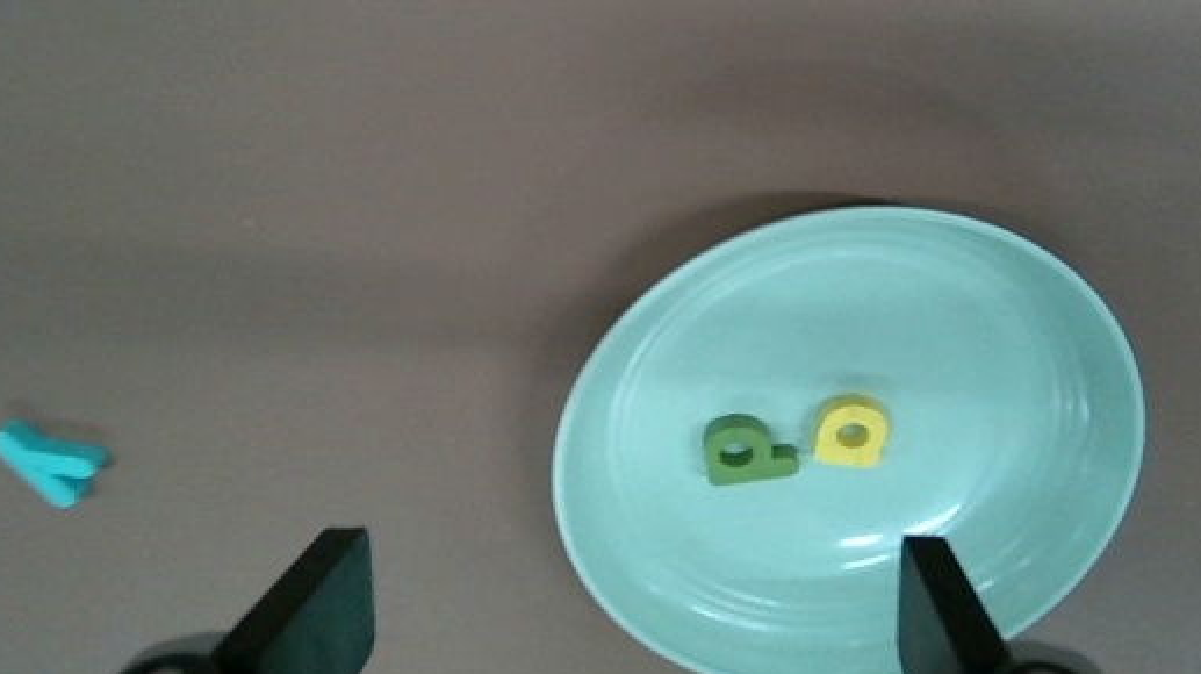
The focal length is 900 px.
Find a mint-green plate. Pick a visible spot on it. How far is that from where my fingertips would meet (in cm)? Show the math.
Where the fingertips would meet: pixel (643, 554), depth ~ 16.4 cm
Mint-green plate: pixel (937, 314), depth ~ 30.2 cm
Ahead = object depth - fingertip depth = 30.2 - 16.4 = 13.8 cm
Right of the fingertips ~ 9.0 cm
Down from the fingertips ~ -3.0 cm
Straight-line distance = sqrt(ahead**2 + right**2 + down**2) = sqrt(13.8**2 + 9.0**2 + (-3.0)**2) = 16.7 cm
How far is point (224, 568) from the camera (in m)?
0.331
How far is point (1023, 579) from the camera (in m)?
0.332
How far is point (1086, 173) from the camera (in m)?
0.291
